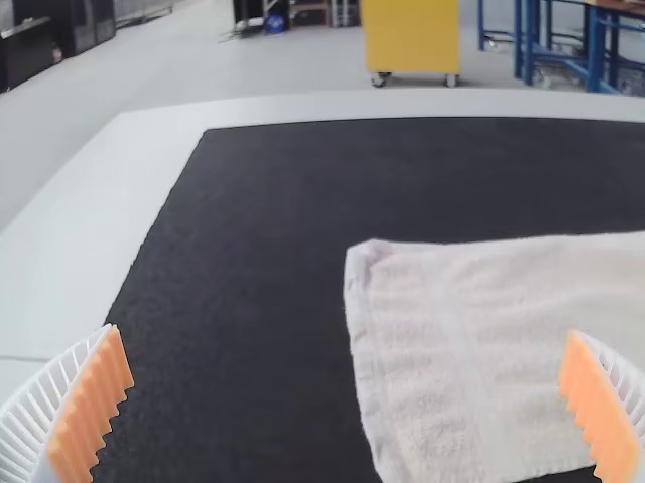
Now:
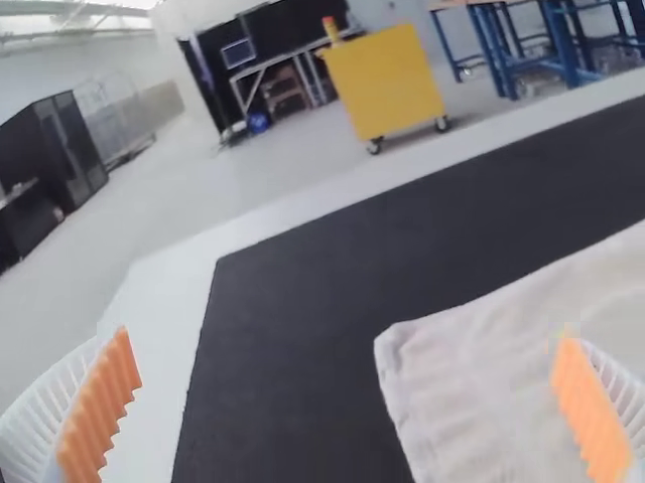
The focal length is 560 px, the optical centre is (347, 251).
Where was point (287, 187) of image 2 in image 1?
[283, 91]
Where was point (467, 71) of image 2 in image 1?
[491, 43]
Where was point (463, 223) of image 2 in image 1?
[462, 170]
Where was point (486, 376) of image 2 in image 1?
[454, 320]
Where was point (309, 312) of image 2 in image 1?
[288, 203]
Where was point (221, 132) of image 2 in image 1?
[236, 22]
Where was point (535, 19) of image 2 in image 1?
[575, 21]
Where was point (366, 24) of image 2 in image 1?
out of view
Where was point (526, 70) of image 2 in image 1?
[549, 63]
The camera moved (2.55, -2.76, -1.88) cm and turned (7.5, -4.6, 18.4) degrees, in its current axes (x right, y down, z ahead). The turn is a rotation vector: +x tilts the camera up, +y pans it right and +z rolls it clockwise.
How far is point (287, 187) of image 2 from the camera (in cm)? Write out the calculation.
In image 1: (283, 91)
Lens distortion: too large to triangulate
Depth ≈ 377.1 cm
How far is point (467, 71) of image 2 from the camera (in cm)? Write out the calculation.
In image 1: (491, 43)
Lens distortion: too large to triangulate
Depth ≈ 506.6 cm
